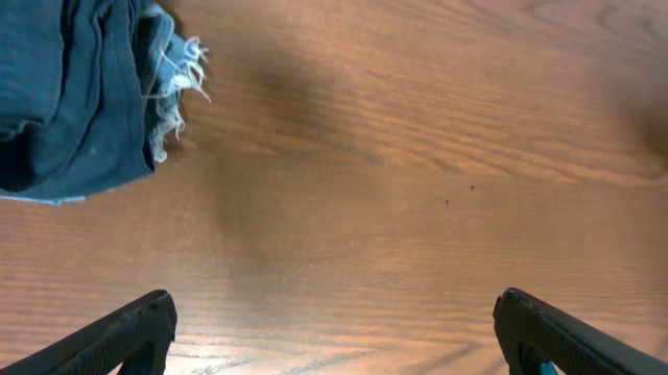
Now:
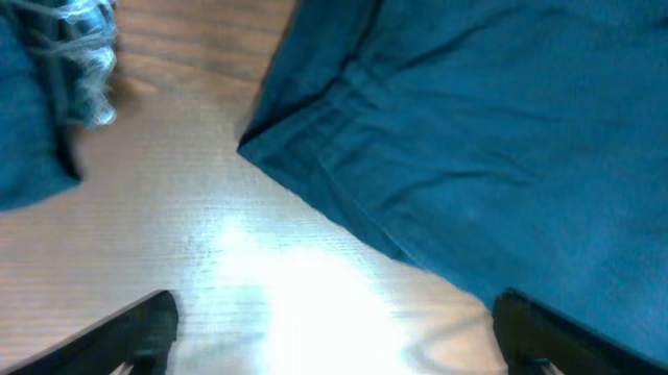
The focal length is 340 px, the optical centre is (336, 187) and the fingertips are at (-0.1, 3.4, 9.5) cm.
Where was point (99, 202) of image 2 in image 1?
[135, 221]
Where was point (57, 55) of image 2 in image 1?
[149, 102]
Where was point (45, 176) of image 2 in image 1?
[137, 162]
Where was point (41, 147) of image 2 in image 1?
[140, 145]
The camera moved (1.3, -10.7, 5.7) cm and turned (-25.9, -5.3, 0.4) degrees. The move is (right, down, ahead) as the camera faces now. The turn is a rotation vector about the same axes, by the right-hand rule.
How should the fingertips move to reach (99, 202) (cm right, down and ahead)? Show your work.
In image 1: (135, 221)
Lens distortion: small
With the camera's turn undone = (135, 221) rotated by (25.9, 5.3, -0.4) degrees = (165, 66)
Disparity in y = 66 - 202 = -136 px
Pixels from centre = 66 - 187 = -121 px
Depth = (focal length * move down - pixels from centre * move ahead) / disparity = (340 * (-10.7) - (-121) * 5.7) / (-136) = (-3638 - (-689.7)) / (-136) = -2948.3 / (-136) = 21.7 cm
Right of the camera ~ -15.3 cm
Down from the camera ~ 0.9 cm
Offset = (right, down, depth) - fingertips = (-15.3, 0.9, 21.7) - (-0.1, 3.4, 9.5) = (-15.2, -2.5, 12.2) cm
Would closing now pinch that exact spot? no
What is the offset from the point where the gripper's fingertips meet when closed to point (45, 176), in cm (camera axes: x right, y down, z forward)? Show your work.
In image 1: (137, 162)
Lens distortion: small
With the camera's turn undone = (137, 162) rotated by (25.9, 5.3, -0.4) degrees = (152, -2)
Disparity in y = -2 - 176 = -178 px
Pixels from centre = -2 - 187 = -189 px
Depth = (focal length * move down - pixels from centre * move ahead) / disparity = (340 * (-10.7) - (-189) * 5.7) / (-178) = (-3638 - (-1077.3)) / (-178) = -2560.7 / (-178) = 14.4 cm
Right of the camera ~ -12.5 cm
Down from the camera ~ -0.5 cm
Offset = (right, down, depth) - fingertips = (-12.5, -0.5, 14.4) - (-0.1, 3.4, 9.5) = (-12.4, -3.9, 4.9) cm
Would closing now pinch that exact spot? no
